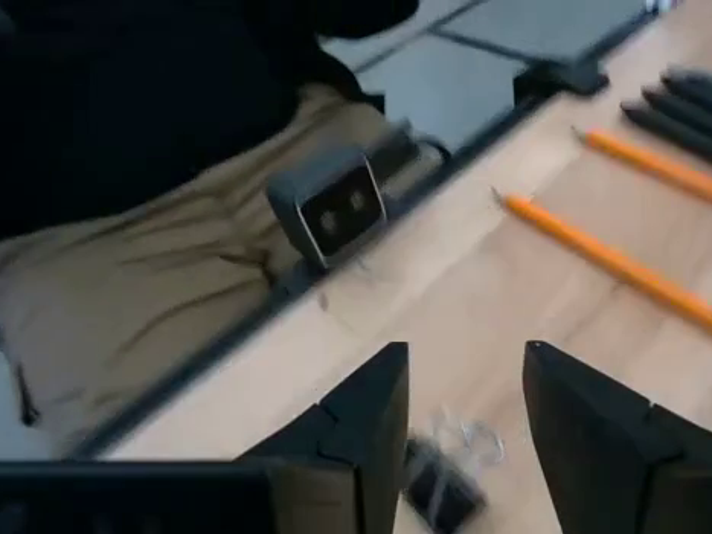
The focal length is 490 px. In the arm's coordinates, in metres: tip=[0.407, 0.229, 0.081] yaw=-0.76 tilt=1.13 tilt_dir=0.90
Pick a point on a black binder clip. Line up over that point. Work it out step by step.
Black binder clip: at (442, 487)
Going straight down, the gripper lands at: (488, 492)
Error right in the picture ≈ -0.015 m
Error up in the picture ≈ 0.001 m
Picture right, in the arm's axes = (cos(yaw), sin(yaw)) = (cos(-0.76), sin(-0.76)) = (0.725, -0.689)
Picture up, in the arm's axes = (-sin(yaw), cos(yaw)) = (0.689, 0.725)
Move = error right × picture right + error up × picture up = -0.015 × (0.725, -0.689) + 0.001 × (0.689, 0.725) = (-0.010, 0.011) m
Target = tip + move = (0.407, 0.229) + (-0.010, 0.011) = (0.397, 0.240) m
Length of the move = √((-0.010)² + 0.011²) = 0.015 m
Lined up to begin with (within 0.02 m)? 0.015 < 0.02, so yes
